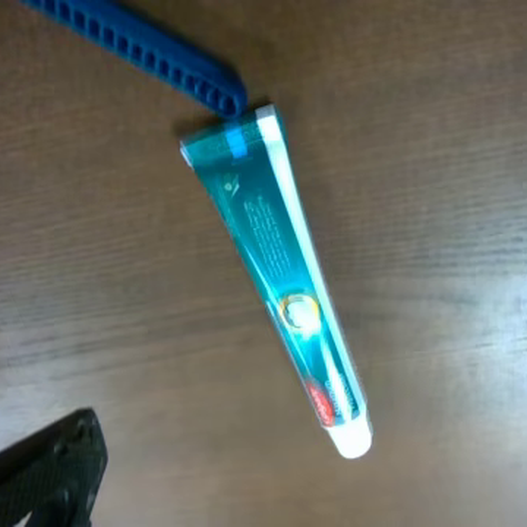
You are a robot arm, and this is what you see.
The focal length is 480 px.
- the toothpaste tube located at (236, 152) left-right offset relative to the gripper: left 3.2 cm
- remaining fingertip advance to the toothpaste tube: 8.9 cm
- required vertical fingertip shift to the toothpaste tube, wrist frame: up 3.8 cm
